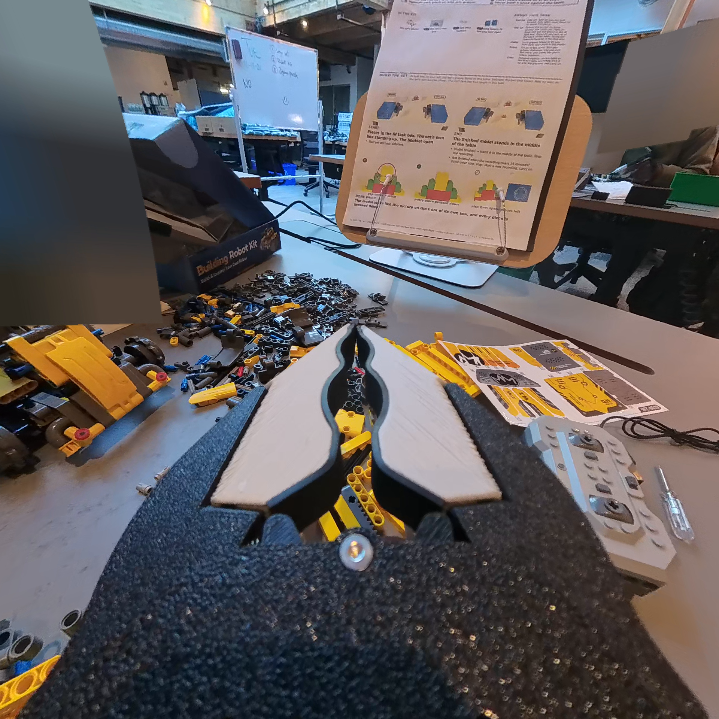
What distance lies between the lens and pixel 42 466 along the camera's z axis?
0.213m

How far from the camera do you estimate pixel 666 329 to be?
42.7 cm

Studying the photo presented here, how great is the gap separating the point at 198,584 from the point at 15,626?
0.641 ft

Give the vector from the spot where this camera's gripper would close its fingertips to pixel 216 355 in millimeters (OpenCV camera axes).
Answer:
(-147, 10, 159)

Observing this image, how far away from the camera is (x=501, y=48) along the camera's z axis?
0.439 meters

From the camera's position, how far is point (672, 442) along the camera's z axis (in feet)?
0.850

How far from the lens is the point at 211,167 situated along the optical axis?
16.05 inches

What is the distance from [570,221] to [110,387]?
181.9 cm

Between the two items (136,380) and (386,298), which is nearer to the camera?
(136,380)

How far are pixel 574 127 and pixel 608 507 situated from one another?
494mm

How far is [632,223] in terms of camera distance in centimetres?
127.3

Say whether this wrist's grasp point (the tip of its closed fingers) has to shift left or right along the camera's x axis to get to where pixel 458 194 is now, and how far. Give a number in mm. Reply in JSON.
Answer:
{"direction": "right", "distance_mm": 149}

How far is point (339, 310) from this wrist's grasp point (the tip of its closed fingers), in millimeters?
250

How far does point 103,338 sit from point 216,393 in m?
0.184

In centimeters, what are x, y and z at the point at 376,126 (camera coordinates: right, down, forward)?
(2.7, -36.4, 47.2)

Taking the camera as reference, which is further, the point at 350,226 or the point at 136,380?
the point at 350,226

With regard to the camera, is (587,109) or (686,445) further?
(587,109)

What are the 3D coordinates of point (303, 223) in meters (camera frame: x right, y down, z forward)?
(-0.151, -0.368, 0.814)

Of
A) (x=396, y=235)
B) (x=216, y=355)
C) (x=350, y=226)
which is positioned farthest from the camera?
(x=350, y=226)

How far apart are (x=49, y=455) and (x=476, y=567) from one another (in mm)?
301

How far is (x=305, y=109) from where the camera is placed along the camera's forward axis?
2943mm

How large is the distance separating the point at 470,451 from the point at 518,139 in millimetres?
529

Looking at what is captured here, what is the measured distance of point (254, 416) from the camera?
0.085 metres

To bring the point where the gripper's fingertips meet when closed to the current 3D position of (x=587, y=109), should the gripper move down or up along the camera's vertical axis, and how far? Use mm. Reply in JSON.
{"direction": "up", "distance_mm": 325}

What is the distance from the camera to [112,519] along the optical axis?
0.187 meters

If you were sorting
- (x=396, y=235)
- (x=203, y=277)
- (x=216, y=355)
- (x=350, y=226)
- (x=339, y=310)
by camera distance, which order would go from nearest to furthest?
(x=216, y=355) < (x=339, y=310) < (x=203, y=277) < (x=396, y=235) < (x=350, y=226)

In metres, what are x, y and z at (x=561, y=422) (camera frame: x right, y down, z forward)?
(0.152, 0.048, 0.227)
